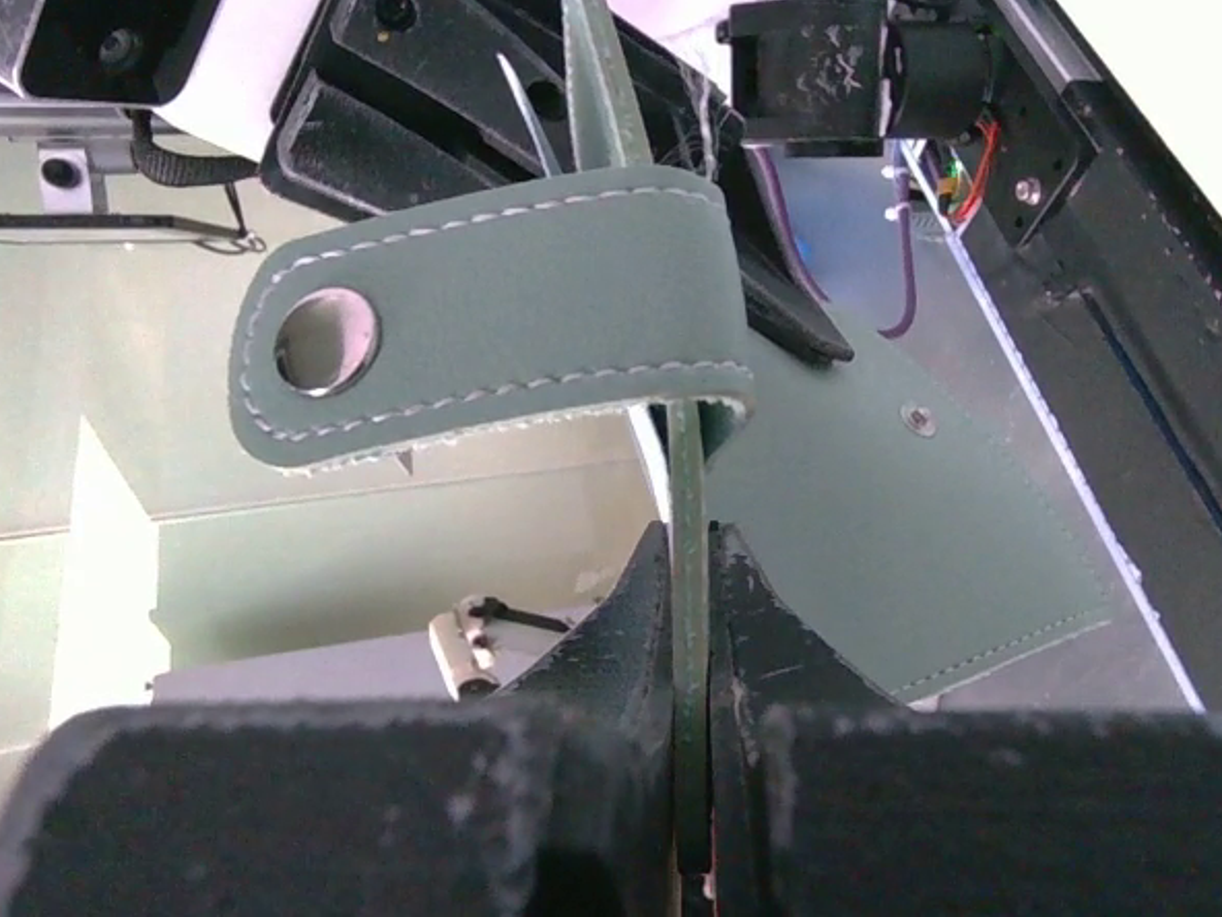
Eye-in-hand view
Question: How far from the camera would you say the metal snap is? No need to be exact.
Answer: 0.08m

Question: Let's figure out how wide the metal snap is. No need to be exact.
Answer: 0.01m

